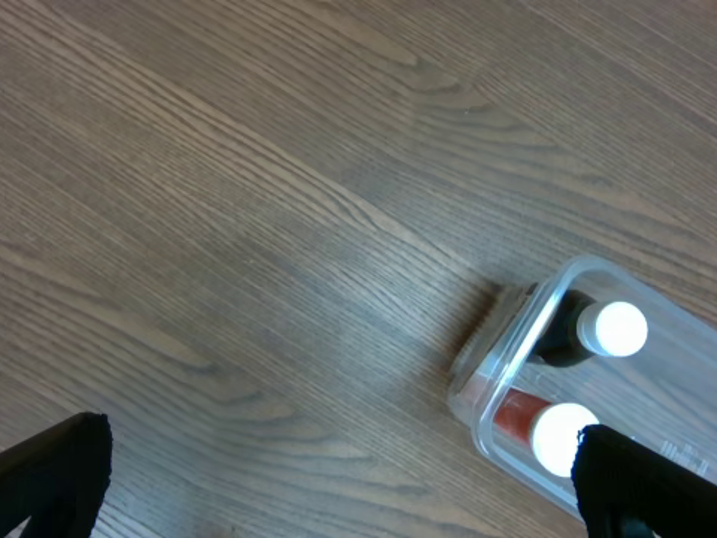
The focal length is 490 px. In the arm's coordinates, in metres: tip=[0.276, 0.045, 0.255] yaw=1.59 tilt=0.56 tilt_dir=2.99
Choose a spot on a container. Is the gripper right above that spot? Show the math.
Container: at (692, 396)
Where the gripper would land: (300, 351)
Gap right in the picture ~ 0.309 m
Gap up in the picture ~ -0.036 m
Picture right, in the arm's axes = (cos(yaw), sin(yaw)) = (cos(1.59), sin(1.59)) = (-0.019, 1.000)
Picture up, in the arm's axes = (-sin(yaw), cos(yaw)) = (-1.000, -0.019)
Move = gap right * picture right + gap up * picture up = 0.309 * (-0.019, 1.000) + (-0.036) * (-1.000, -0.019) = (0.030, 0.310) m
Target = tip + move = (0.276, 0.045) + (0.030, 0.310) = (0.306, 0.355) m
Distance to move = sqrt(0.030**2 + 0.310**2) = 0.311 m
Lined up (within 0.02 m)? 0.311 >= 0.02, so no
